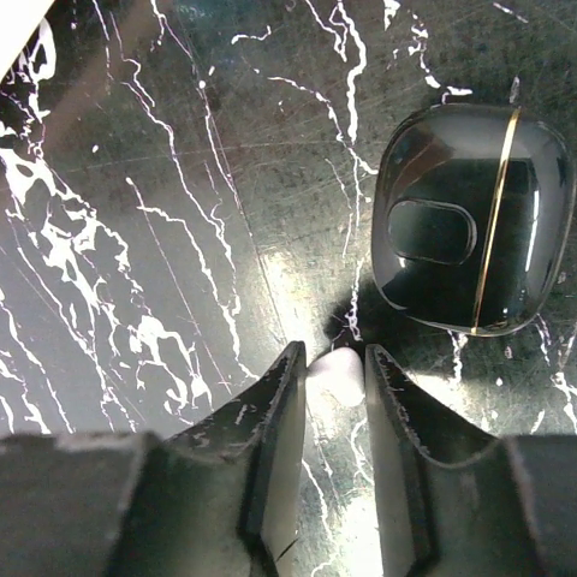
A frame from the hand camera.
The estimated width of the glossy black charging case at <474, 201> is 1.7 inches.
From where the picture was taken, the glossy black charging case at <474, 201> is about 4.0 inches away.
